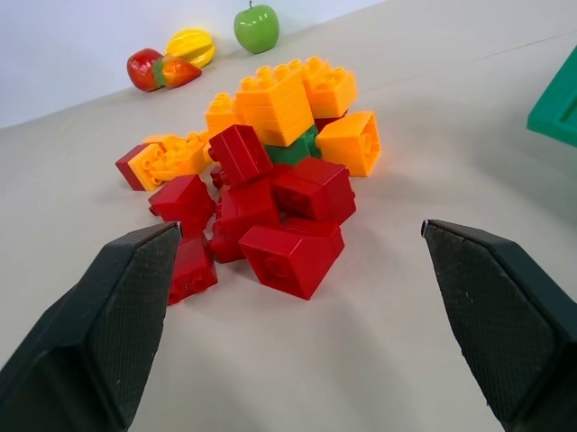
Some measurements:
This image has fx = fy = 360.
the surface at x=180, y=202 camera distance: 0.223 meters
nearer of the surface at x=314, y=240 and the surface at x=240, y=279: the surface at x=314, y=240
lens-to-surface at x=389, y=226 distance: 0.191 meters
Euclidean distance the surface at x=389, y=226 to the surface at x=299, y=81: 0.103 meters
